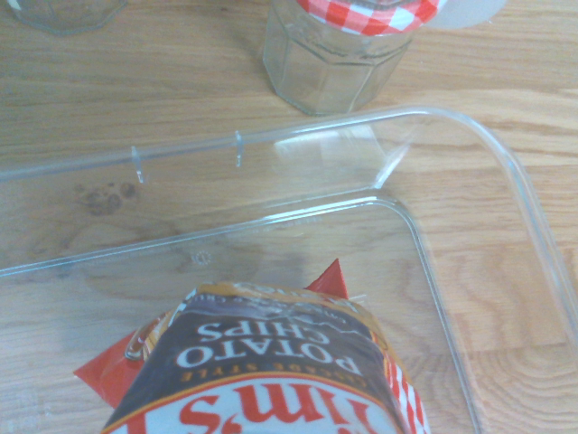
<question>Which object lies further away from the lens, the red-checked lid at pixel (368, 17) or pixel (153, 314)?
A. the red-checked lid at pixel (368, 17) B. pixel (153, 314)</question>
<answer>B</answer>
